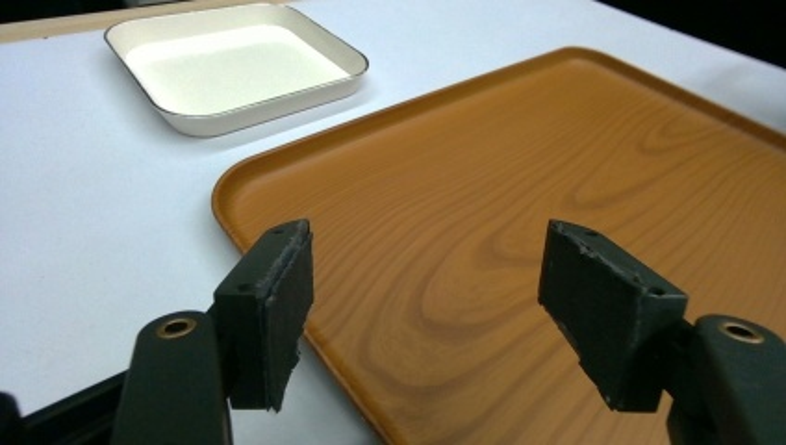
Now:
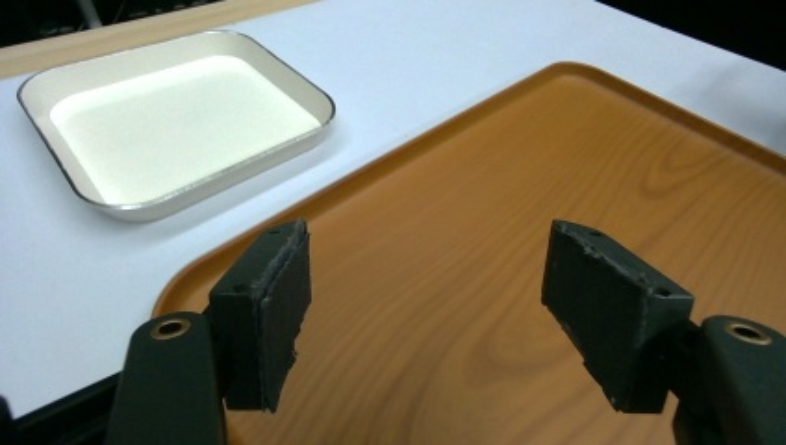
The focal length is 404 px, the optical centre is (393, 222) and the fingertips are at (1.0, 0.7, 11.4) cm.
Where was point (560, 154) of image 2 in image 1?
[566, 116]
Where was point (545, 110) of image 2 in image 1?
[554, 83]
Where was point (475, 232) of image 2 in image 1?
[485, 165]
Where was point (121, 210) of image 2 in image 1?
[186, 120]
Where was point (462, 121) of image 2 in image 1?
[475, 85]
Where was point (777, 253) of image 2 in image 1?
[763, 202]
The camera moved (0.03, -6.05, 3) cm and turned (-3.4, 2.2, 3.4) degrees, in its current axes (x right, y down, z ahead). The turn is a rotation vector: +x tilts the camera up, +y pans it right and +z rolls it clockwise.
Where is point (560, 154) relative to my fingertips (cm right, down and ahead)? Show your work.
Match in image 1: (566, 116)
Lens distortion: small
With the camera's turn undone = (566, 116) rotated by (3.4, -2.2, -3.4) degrees = (544, 82)
Disparity in y = 82 - 154 = -72 px
Pixels from centre = 82 - 222 = -140 px
Depth = (focal length * move down - pixels from centre * move ahead) / disparity = (404 * (-6.05) - (-140) * 3) / (-72) = (-2444.2 - (-420)) / (-72) = -2024.2 / (-72) = 28.1 cm
Right of the camera = (x - centre x) * depth / focal length = (560 - 393) * 28.1 / 404 = 11.6 cm
Down from the camera = (y - centre y) * depth / focal length = (154 - 222) * 28.1 / 404 = -4.7 cm
Offset = (right, down, depth) - fingertips = (11.6, -4.7, 28.1) - (1.0, 0.7, 11.4) = (10.6, -5.4, 16.7) cm
Between the fingers? no
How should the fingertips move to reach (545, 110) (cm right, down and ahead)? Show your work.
Match in image 1: (554, 83)
Lens distortion: small
With the camera's turn undone = (554, 83) rotated by (3.4, -2.2, -3.4) degrees = (531, 49)
Disparity in y = 49 - 110 = -61 px
Pixels from centre = 49 - 222 = -173 px
Depth = (focal length * move down - pixels from centre * move ahead) / disparity = (404 * (-6.05) - (-173) * 3) / (-61) = (-2444.2 - (-519)) / (-61) = -1925.2 / (-61) = 31.6 cm
Right of the camera ~ 12.0 cm
Down from the camera ~ -8.8 cm
Offset = (right, down, depth) - fingertips = (12.0, -8.8, 31.6) - (1.0, 0.7, 11.4) = (11.0, -9.5, 20.2) cm
Between the fingers? no
